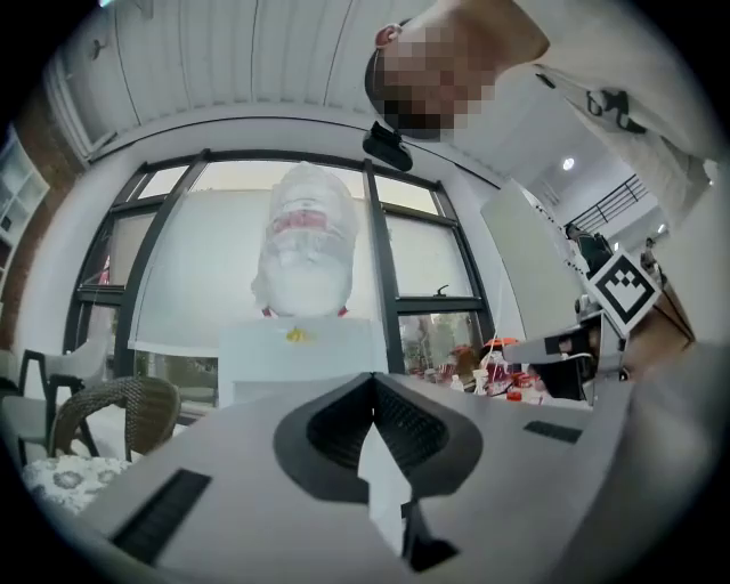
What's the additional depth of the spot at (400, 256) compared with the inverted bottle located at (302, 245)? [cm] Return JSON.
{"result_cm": 87.5}
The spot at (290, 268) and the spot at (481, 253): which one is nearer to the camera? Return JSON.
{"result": "spot at (290, 268)"}
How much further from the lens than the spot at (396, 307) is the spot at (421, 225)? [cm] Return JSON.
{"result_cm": 44.4}
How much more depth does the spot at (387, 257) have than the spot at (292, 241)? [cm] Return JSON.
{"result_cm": 76.3}
